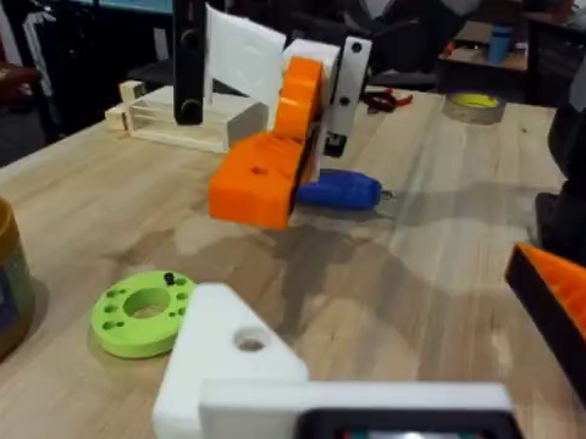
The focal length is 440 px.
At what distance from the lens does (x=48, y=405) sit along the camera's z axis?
31.7cm

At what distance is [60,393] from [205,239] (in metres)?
0.206

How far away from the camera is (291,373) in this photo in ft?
0.391

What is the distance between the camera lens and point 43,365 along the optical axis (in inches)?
13.66

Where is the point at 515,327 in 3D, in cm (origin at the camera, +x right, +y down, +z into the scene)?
(19.2, 9.3, 37.7)

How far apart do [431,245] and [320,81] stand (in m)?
0.267

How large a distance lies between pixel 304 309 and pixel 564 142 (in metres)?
0.285

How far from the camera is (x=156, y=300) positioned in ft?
1.299

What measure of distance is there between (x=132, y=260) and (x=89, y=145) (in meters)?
0.322

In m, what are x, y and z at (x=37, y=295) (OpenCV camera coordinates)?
(-0.234, 0.070, 0.414)

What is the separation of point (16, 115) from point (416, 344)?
352.5cm

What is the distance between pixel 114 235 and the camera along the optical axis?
493mm

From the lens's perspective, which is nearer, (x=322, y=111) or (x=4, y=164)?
(x=322, y=111)

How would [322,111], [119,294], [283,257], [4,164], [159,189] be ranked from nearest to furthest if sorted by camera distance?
[322,111], [119,294], [283,257], [159,189], [4,164]

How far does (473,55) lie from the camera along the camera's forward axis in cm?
181.5

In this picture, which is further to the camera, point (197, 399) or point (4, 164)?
point (4, 164)

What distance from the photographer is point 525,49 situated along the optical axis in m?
1.868

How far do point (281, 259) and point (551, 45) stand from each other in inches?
53.85

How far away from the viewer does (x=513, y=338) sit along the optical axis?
0.366 meters

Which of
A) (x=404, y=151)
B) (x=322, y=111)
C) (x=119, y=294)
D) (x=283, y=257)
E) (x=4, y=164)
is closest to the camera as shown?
(x=322, y=111)

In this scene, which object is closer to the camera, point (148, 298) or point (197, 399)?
point (197, 399)

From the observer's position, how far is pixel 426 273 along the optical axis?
0.436 m

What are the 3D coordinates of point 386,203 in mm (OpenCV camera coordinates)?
(117, -21, 552)
